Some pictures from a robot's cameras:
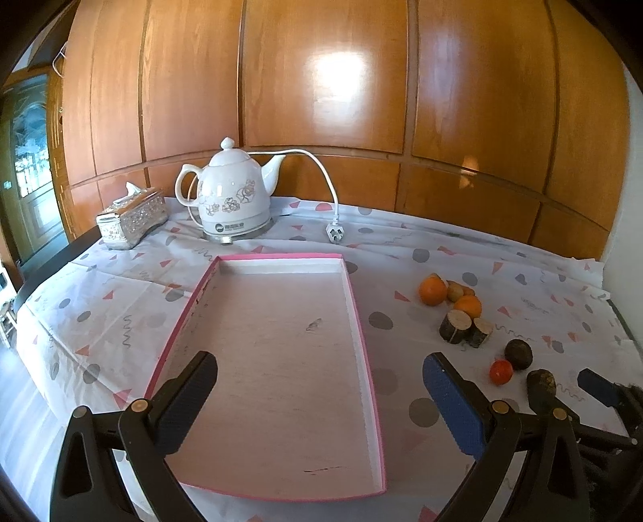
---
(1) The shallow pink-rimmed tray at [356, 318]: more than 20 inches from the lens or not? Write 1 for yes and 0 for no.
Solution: 0
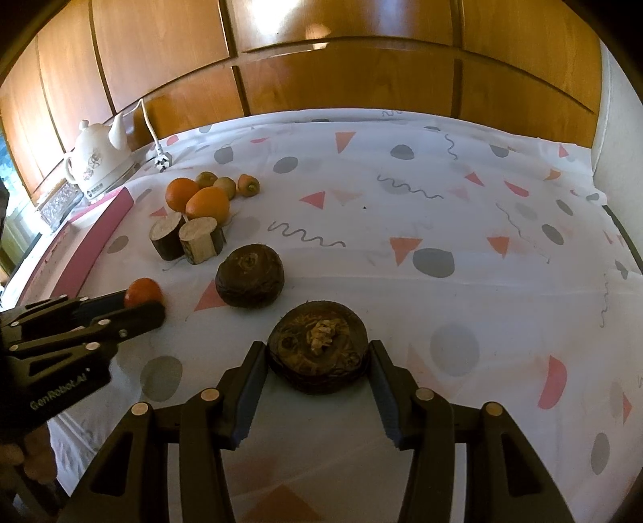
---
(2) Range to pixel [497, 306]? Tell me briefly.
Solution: Roughly 4.9 inches.
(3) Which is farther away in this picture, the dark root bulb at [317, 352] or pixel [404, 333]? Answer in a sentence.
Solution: The more distant is pixel [404, 333].
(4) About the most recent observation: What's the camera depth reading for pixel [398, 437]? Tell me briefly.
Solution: 2.5 inches from the camera.
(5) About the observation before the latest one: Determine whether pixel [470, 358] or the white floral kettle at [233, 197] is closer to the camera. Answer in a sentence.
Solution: The closer one is pixel [470, 358].
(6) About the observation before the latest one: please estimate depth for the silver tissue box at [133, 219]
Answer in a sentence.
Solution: I'd say 17.2 inches.
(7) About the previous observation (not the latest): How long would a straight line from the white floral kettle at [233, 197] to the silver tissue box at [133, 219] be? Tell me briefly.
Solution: Best guess: 10.9 inches.
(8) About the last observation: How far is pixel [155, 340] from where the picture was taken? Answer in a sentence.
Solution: Pixel [155, 340] sits about 5.3 inches away.
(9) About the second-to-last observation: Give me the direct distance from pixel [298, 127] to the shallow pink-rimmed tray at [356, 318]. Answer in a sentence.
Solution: I'd say 17.5 inches.
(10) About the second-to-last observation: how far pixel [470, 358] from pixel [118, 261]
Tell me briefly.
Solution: ~25.2 inches
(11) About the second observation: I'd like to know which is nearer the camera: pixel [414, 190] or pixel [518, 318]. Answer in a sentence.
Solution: That would be pixel [518, 318].
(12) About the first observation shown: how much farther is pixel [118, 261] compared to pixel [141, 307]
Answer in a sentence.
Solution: Pixel [118, 261] is 4.4 inches farther back.
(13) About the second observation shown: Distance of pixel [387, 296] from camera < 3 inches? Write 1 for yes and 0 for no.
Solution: 0
